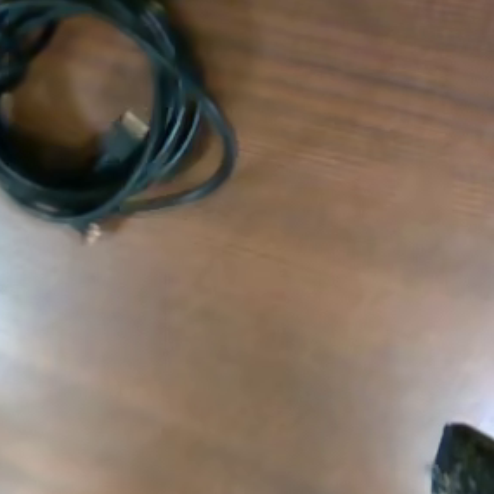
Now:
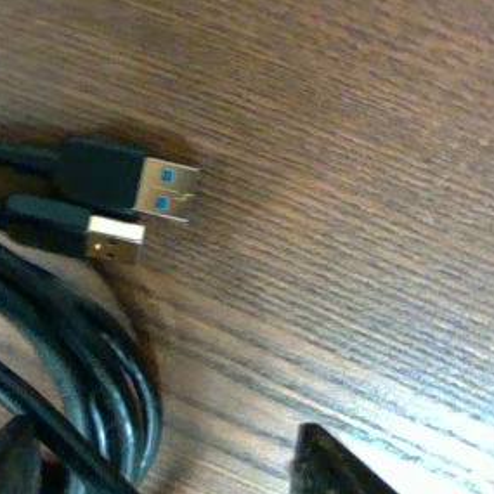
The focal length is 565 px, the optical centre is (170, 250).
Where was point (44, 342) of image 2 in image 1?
[135, 26]
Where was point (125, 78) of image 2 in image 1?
out of view
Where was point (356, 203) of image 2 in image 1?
out of view
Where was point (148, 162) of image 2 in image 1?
out of view
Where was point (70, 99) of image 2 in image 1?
out of view
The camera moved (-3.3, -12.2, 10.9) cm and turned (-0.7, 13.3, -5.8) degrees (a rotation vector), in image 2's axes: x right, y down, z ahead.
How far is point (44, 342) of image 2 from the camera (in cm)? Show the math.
Same point in image 1: (135, 26)
Lens distortion: small
Without the rotation = (135, 26) rotated by (0.7, -13.3, 5.8) degrees = (23, 0)
Shift in y = 0 − 342 = -342 px
Pixels from centre = 0 − 250 = -250 px
Depth = (focal length × move down − pixels from centre × move ahead) ÷ shift = (565 × (-12.2) − (-250) × 10.9) ÷ (-342) = (-6893 − (-2725)) ÷ (-342) = -4168 ÷ (-342) = 12.2 cm
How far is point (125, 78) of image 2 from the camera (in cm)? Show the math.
Same point in image 1: out of view, so can't triangulate
Estimated depth ≈ 13.1 cm
